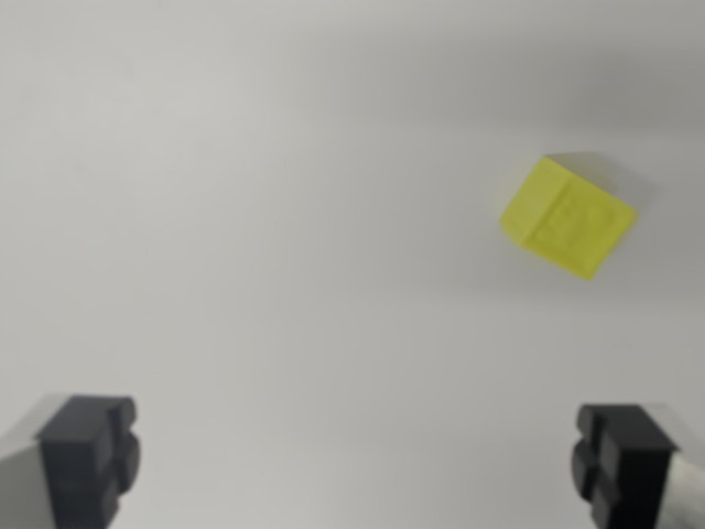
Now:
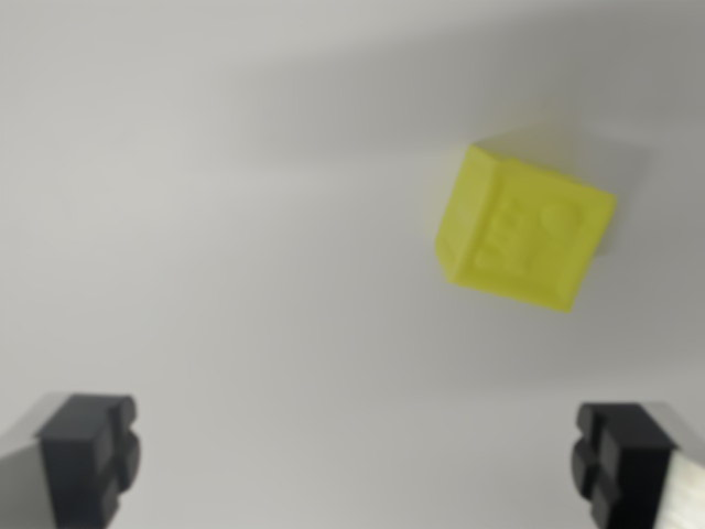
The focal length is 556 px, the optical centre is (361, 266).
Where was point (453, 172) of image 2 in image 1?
[525, 172]
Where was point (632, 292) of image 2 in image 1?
[623, 283]
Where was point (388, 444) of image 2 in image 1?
[425, 359]
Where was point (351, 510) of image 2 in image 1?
[385, 404]
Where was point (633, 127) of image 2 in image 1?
[652, 169]
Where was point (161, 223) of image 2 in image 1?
[312, 163]
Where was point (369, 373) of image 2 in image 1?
[427, 303]
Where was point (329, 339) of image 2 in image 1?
[406, 273]
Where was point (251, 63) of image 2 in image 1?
[410, 66]
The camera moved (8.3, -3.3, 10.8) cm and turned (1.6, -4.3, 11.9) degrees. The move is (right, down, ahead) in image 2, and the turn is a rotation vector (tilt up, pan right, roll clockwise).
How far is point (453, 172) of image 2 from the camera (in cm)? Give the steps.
Same point in image 1: (525, 172)
Lens distortion: small
With the camera's turn undone = (525, 172) rotated by (-1.6, 4.3, -11.9) degrees = (548, 149)
Shift in x = 548 - 453 = 95 px
Pixels from centre = 548 - 361 = 187 px
Depth = (focal length × move right - pixels from centre × move ahead) / shift = (556 × 8.3 - 187 × 10.8) / 95 = (4614.8 - 2019.6) / 95 = 2595.2 / 95 = 27.3 cm
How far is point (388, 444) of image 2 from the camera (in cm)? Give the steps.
Same point in image 1: (425, 359)
Lens distortion: small
With the camera's turn undone = (425, 359) rotated by (-1.6, 4.3, -11.9) degrees = (488, 356)
Shift in x = 488 - 388 = 100 px
Pixels from centre = 488 - 361 = 127 px
Depth = (focal length × move right - pixels from centre × move ahead) / shift = (556 × 8.3 - 127 × 10.8) / 100 = (4614.8 - 1371.6) / 100 = 3243.2 / 100 = 32.4 cm
